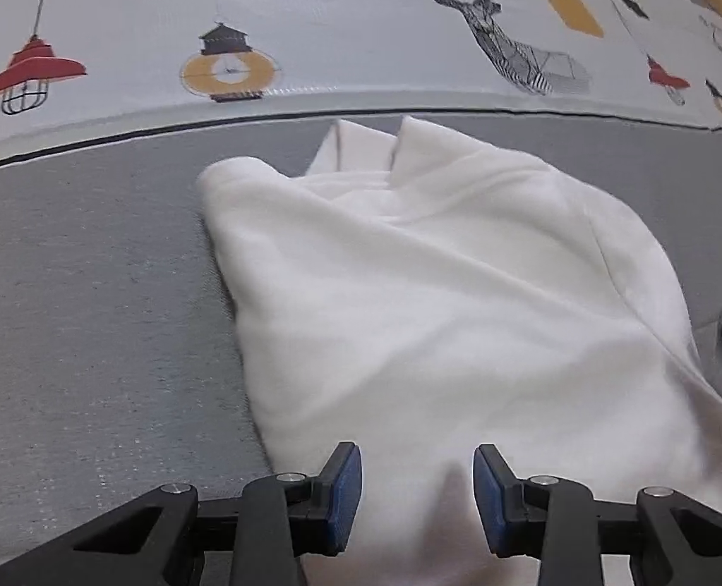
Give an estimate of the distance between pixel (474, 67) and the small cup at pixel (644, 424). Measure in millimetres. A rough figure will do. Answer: No small cup in this image.
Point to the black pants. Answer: Can't see any black pants.
